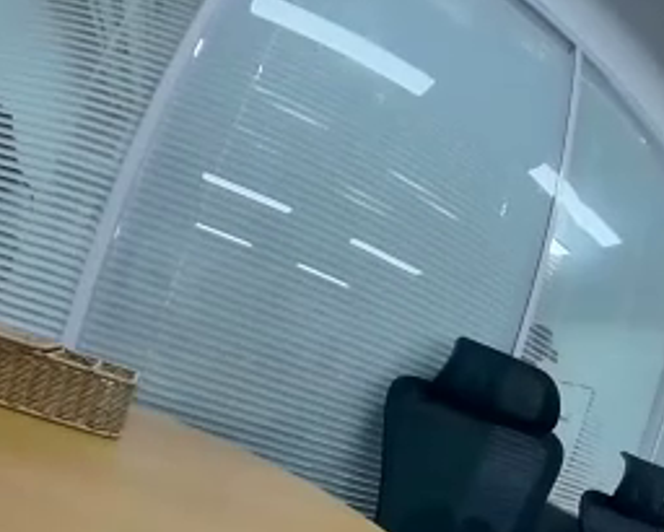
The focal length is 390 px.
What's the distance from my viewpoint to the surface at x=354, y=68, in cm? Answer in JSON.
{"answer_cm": 107.1}
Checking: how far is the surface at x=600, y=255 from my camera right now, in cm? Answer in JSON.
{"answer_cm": 138.0}
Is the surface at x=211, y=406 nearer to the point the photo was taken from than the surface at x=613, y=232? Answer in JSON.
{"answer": true}
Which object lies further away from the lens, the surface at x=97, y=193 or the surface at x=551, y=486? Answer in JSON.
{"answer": "surface at x=551, y=486"}
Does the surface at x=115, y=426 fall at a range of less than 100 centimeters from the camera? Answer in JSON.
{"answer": true}
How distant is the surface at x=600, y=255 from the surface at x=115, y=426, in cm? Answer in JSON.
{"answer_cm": 161.8}
